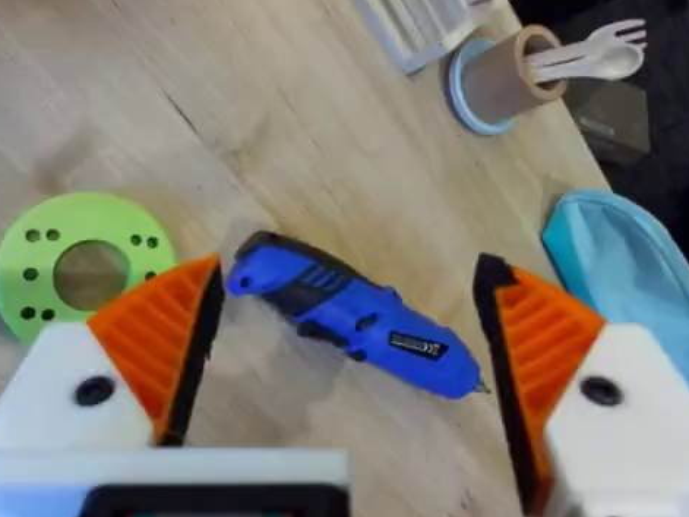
what depth is the screwdriver located at column 354, row 317 at
Use meters.

0.338 m.

Given 0.71 m, is the holed disc located at column 85, row 261 nearer the camera than that? (Y/N)

Y.

What's the distance from my viewpoint to the surface at column 195, row 176 in meters?

0.325 m.

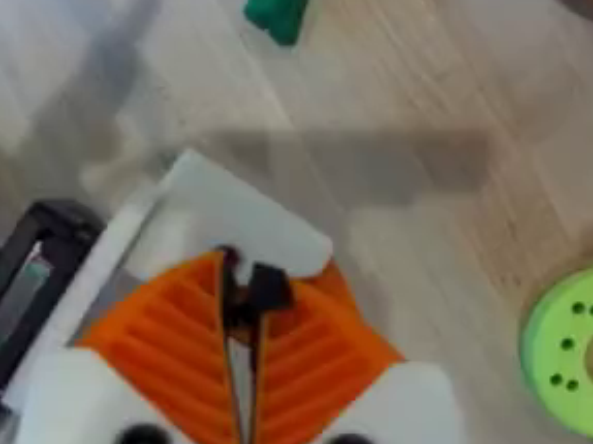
what depth is the white holder located at column 222, row 199 at
Use meters.

0.212 m.

Given 0.62 m, is the surface at column 125, row 191 nearer the camera than that? (Y/N)

Y.

What's the distance from my viewpoint to the surface at column 420, row 62 in meters?

0.389 m.

